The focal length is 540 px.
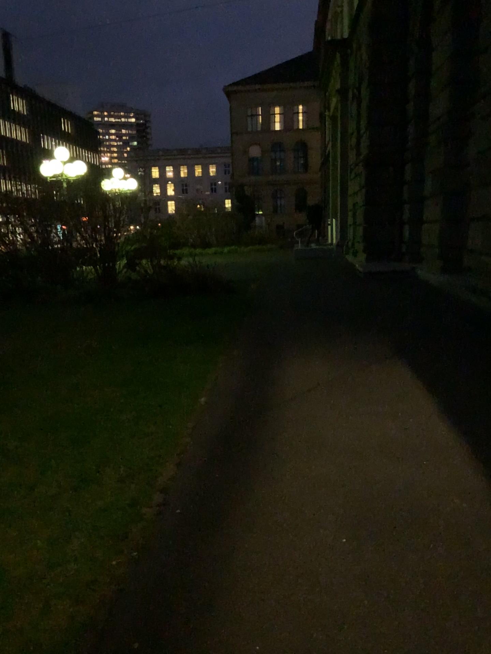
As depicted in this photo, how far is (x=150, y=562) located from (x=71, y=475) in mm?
1013

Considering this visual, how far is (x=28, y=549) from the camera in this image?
247 centimetres

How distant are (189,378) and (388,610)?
3.18 meters

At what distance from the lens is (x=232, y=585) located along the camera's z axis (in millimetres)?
2219

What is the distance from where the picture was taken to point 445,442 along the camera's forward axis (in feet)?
11.4

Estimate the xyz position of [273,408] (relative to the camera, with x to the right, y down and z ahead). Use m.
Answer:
(0.23, 0.69, 4.18)

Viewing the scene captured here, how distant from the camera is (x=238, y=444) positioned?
3582mm

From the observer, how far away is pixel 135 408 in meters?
4.26

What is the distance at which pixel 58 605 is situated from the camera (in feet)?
6.95

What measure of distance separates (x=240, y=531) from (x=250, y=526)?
63 mm

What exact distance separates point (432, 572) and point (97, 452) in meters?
2.15

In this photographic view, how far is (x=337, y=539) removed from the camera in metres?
2.48

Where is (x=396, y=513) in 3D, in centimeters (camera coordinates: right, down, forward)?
(75, 95, 266)

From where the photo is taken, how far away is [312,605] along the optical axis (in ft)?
6.85

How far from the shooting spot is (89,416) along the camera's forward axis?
4.12 meters

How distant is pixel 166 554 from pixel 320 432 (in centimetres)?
157

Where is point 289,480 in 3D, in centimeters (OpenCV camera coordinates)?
(25, 91, 306)
